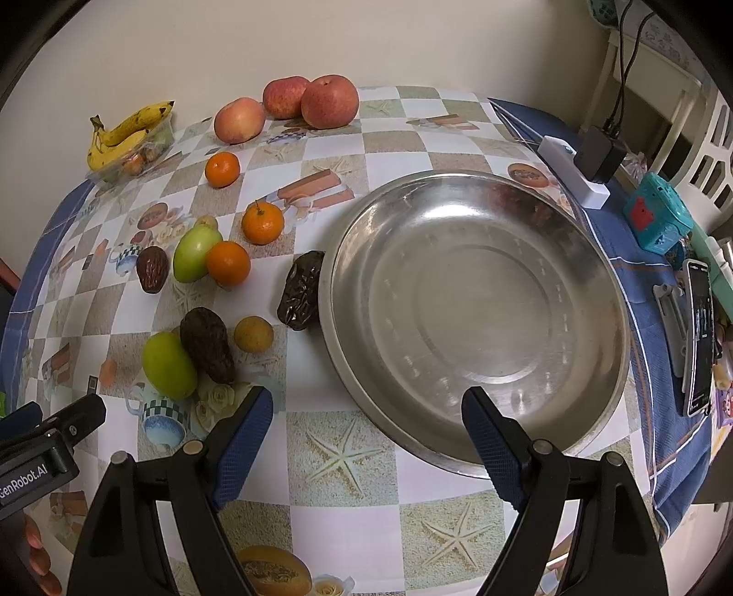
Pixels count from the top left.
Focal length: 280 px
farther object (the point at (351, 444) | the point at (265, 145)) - the point at (265, 145)
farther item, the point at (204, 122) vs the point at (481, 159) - the point at (204, 122)
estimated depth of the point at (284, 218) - 24 cm
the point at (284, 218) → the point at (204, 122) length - 39 cm
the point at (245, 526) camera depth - 13 cm
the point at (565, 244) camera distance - 20 cm
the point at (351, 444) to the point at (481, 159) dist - 30 cm
